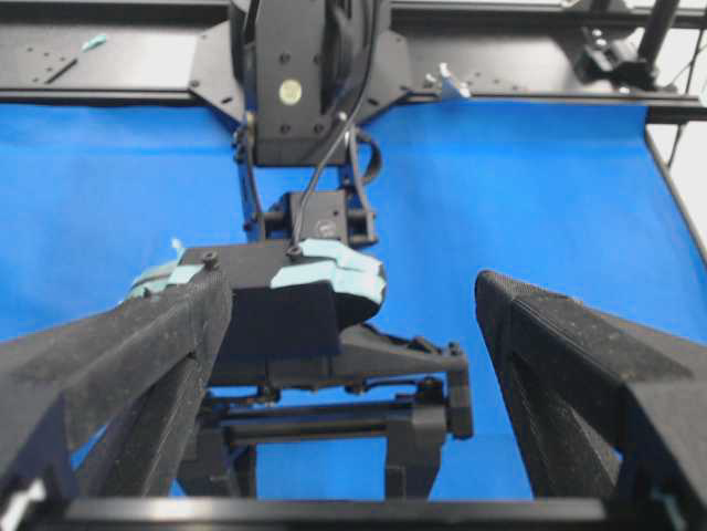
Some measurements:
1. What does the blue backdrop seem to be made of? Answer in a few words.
Fabric or plastic sheeting
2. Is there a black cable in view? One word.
Yes
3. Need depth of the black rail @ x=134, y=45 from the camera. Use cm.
70.2 cm.
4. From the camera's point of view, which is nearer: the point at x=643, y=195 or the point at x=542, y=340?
The point at x=542, y=340.
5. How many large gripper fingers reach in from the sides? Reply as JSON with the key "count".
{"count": 2}
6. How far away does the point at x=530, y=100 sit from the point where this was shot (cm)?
62.2 cm.
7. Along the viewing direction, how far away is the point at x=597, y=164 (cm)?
60.3 cm.
